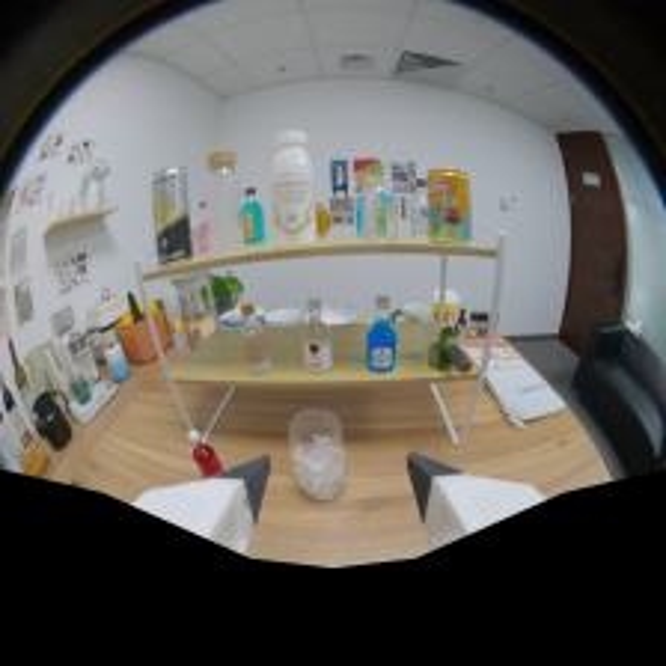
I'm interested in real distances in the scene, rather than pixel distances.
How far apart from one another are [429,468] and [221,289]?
1.55 meters

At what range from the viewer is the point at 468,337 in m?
0.77

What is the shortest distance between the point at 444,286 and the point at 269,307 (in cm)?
192.5

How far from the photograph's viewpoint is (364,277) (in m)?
2.09

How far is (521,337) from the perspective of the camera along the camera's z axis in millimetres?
2213

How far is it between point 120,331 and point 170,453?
54.1 centimetres

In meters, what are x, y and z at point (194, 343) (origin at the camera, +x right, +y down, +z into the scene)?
(-0.470, 0.029, 0.796)

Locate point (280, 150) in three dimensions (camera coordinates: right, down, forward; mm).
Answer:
(-61, -216, 242)

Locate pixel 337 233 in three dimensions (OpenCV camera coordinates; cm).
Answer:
(3.4, -80.5, 195.3)

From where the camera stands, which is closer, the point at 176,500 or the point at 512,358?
the point at 176,500

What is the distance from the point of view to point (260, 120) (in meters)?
1.54

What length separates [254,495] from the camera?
0.320ft

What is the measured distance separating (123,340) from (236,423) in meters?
0.59

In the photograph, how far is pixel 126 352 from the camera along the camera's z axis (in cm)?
70.4

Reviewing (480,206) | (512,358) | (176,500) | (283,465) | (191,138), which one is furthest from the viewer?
(480,206)

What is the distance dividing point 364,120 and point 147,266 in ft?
6.25

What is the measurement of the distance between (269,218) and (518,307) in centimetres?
248.2

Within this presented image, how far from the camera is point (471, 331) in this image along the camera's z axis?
0.76m

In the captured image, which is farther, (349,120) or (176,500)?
(349,120)

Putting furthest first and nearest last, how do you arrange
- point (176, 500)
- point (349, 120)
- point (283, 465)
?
point (349, 120) → point (283, 465) → point (176, 500)

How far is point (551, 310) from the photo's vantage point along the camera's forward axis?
82.00 inches

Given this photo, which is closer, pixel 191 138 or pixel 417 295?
pixel 191 138

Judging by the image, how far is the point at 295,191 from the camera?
25.5 centimetres
